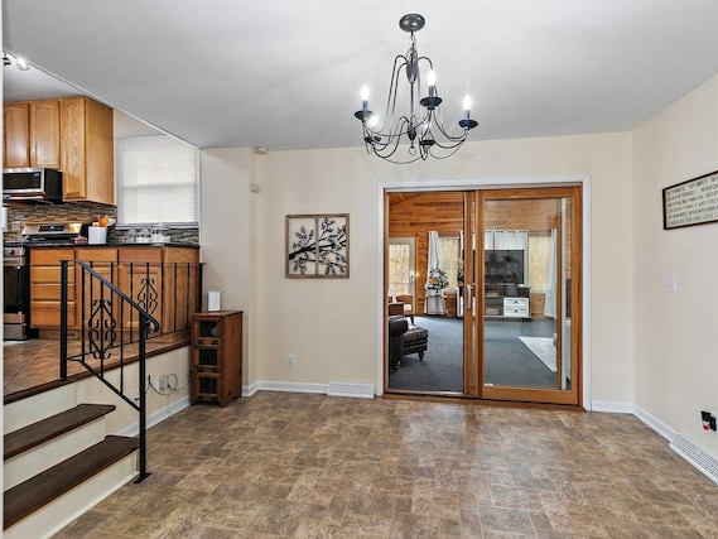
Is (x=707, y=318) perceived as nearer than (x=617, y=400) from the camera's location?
Yes

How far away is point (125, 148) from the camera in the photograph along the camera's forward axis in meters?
4.75

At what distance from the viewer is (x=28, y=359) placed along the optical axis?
10.7 ft

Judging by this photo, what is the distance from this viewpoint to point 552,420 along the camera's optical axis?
3.43m

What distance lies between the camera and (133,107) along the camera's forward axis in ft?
10.4

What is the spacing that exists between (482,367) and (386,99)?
2674mm

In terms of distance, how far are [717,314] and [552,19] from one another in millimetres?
2127

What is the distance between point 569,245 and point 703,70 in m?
1.70

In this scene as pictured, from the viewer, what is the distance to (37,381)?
2.57 metres

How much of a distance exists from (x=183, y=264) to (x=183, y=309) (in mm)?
452

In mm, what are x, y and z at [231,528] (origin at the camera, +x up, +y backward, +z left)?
(-1322, -2072, 650)

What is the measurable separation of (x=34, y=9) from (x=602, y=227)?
4264 millimetres

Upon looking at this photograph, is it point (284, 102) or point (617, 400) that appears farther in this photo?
point (617, 400)

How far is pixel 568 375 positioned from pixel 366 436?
211cm

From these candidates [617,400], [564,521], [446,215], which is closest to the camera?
[564,521]

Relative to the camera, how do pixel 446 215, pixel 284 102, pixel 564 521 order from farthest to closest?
pixel 446 215 > pixel 284 102 > pixel 564 521

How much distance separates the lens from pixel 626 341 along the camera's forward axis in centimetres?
364

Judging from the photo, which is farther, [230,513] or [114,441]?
[114,441]

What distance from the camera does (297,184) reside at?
4281 mm

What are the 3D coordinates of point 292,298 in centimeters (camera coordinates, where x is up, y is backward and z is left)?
(-31, -430, 71)

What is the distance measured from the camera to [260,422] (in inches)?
136

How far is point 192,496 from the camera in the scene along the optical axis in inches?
92.5

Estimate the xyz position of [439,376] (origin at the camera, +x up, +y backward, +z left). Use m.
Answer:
(-1.27, -4.75, -0.96)
